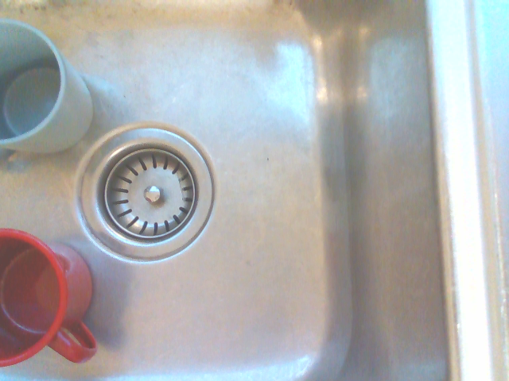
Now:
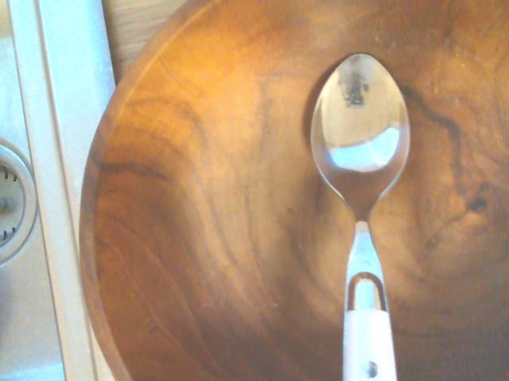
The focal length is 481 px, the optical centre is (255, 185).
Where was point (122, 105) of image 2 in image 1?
out of view
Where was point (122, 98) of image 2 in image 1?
out of view
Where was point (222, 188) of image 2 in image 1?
out of view
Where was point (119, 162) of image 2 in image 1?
out of view
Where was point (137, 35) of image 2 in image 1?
out of view
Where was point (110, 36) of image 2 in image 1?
out of view
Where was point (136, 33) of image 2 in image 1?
out of view
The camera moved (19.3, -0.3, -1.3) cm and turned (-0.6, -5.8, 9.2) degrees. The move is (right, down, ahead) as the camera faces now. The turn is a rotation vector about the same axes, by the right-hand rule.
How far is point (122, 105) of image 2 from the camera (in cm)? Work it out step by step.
In image 1: out of view, so can't triangulate
Depth ≈ 15.4 cm
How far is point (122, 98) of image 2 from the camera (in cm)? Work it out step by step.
In image 1: out of view, so can't triangulate
Depth ≈ 15.3 cm
